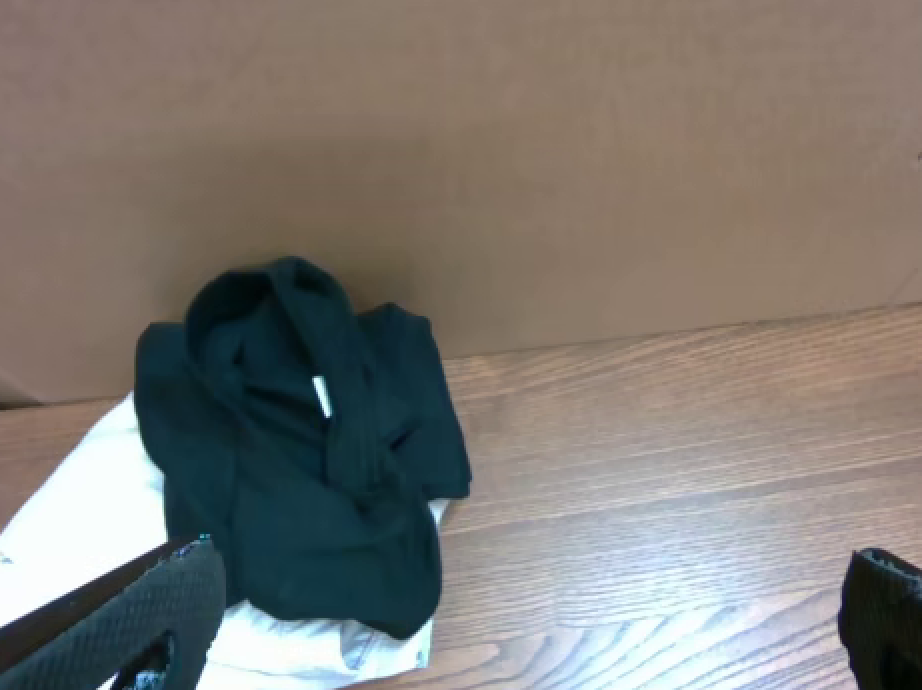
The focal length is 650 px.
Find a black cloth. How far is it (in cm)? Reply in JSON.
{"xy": [305, 487], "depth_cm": 39.4}
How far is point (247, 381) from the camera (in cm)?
42.7
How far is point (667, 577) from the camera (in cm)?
52.1
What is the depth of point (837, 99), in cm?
39.9
